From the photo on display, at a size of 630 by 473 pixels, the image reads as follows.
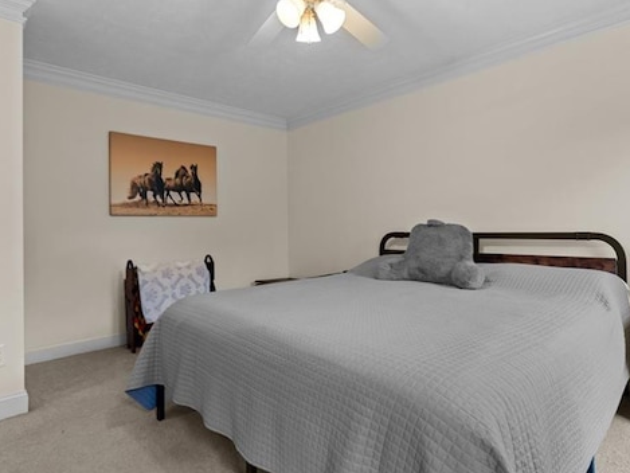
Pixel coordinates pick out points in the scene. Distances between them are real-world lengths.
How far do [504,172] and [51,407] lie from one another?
3.41 metres

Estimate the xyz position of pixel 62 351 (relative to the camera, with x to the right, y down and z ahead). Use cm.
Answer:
(-209, 95, 358)

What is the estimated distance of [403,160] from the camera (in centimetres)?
360

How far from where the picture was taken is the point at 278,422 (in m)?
1.45

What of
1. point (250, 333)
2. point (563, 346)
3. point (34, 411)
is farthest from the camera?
point (34, 411)

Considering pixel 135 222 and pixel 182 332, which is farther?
pixel 135 222

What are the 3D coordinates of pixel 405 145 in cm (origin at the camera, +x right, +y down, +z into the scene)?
(84, -84, 358)

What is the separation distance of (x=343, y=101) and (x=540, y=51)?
1.95 m

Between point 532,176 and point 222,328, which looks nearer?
point 222,328

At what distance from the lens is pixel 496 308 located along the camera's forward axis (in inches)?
72.2

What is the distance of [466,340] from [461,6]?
201cm

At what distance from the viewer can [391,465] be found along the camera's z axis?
41.7 inches

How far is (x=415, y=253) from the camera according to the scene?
2.84 meters

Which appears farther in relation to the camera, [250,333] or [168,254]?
[168,254]

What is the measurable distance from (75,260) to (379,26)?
10.3ft

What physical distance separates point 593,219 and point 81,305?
13.4ft

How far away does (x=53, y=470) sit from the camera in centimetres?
197

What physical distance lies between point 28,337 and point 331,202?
9.47ft

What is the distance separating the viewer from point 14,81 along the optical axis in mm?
2497

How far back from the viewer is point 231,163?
4513 millimetres

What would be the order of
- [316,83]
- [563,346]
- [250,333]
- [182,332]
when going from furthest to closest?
[316,83], [182,332], [250,333], [563,346]

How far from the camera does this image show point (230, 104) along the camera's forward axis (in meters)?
4.32

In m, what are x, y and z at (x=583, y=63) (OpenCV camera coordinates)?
(1.79, -1.15, 2.46)
